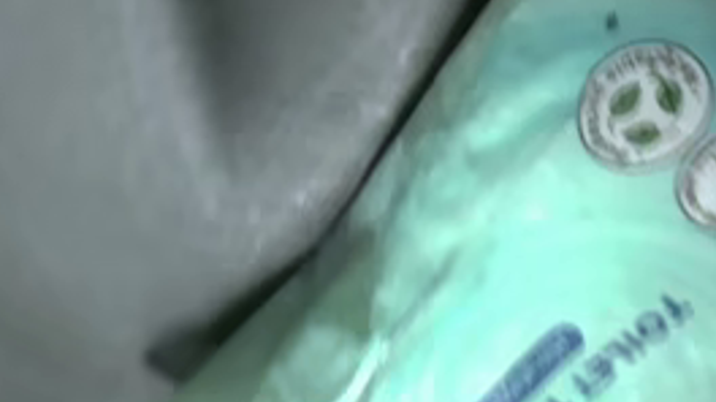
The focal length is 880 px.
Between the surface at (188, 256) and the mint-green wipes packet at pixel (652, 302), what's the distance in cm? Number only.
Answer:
7.3
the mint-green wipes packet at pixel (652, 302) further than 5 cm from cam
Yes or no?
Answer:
Yes
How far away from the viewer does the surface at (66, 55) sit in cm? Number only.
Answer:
12.7
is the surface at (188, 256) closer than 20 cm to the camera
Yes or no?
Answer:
Yes
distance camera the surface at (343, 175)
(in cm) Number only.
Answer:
13.0
